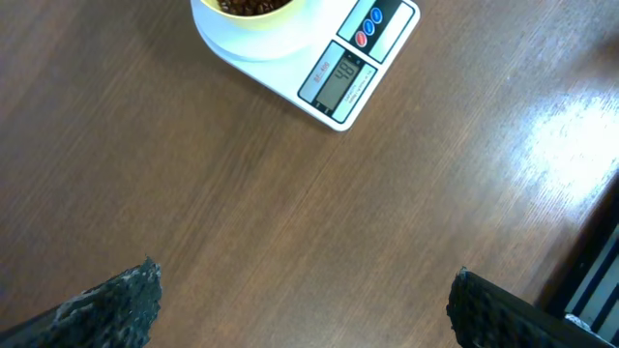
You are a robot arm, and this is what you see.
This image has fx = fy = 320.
Q1. Vertically, in the gripper's view, how far is the pale yellow bowl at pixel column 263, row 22 from the jaws' center line?
A1. up by 7.1 centimeters

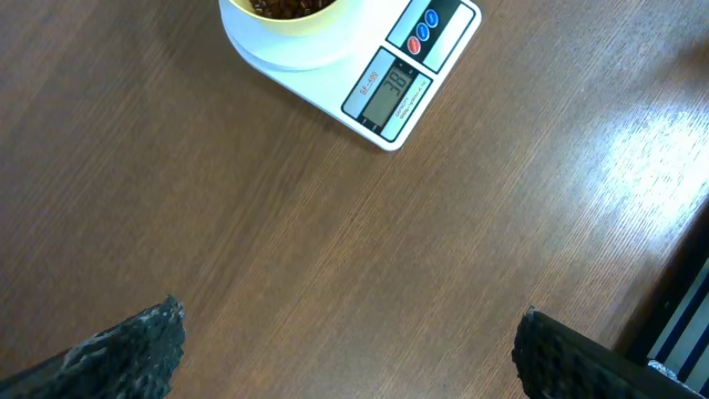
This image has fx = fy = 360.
Q2. Vertically, in the gripper's view, how far is the pale yellow bowl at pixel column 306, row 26 from the jaws' center line?
A2. up by 7.1 centimeters

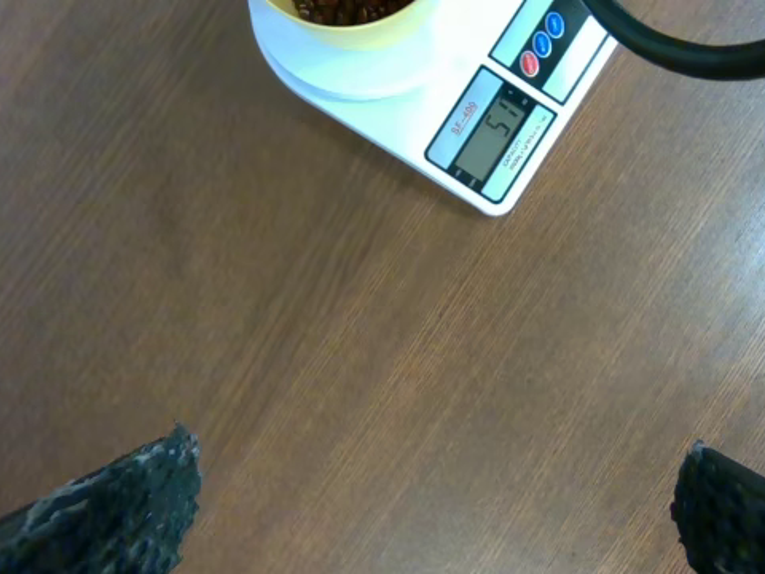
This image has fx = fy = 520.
Q3. Vertically, in the gripper's view, how far is the white scale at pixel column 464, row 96 from the jaws' center line?
A3. up by 3.8 centimeters

